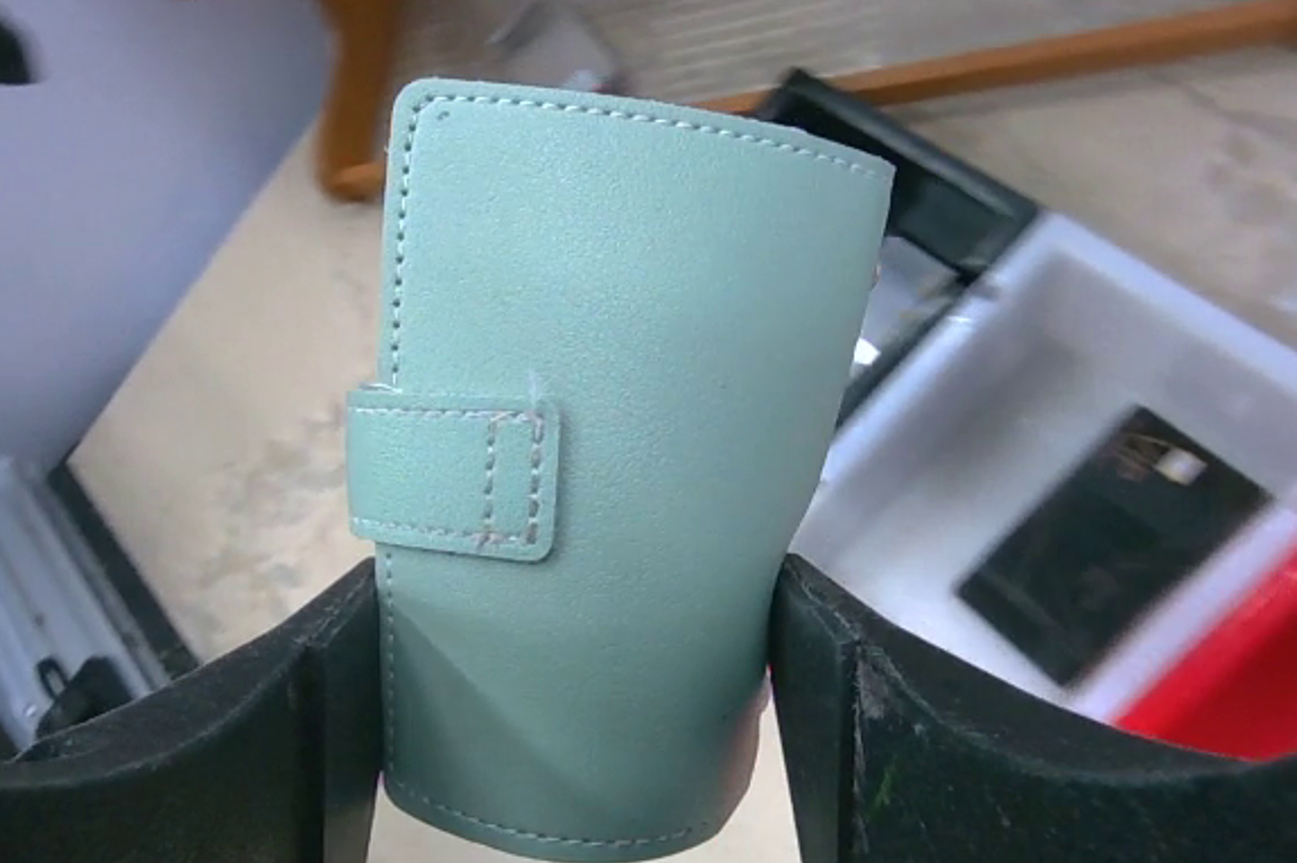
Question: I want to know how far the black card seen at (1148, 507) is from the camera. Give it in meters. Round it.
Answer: about 0.33 m

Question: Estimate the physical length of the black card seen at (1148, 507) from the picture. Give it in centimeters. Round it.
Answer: about 10 cm

